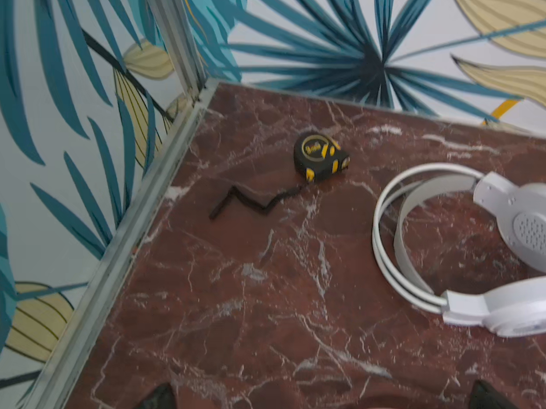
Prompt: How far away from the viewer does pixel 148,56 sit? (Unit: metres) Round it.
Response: about 0.48 metres

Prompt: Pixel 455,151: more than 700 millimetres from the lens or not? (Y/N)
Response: N

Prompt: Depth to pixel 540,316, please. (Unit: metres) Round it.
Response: about 0.22 metres

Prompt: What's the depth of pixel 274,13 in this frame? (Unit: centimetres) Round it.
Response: about 44 centimetres

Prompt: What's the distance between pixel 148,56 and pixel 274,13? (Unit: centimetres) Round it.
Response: about 19 centimetres

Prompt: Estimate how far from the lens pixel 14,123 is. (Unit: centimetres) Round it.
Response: about 32 centimetres

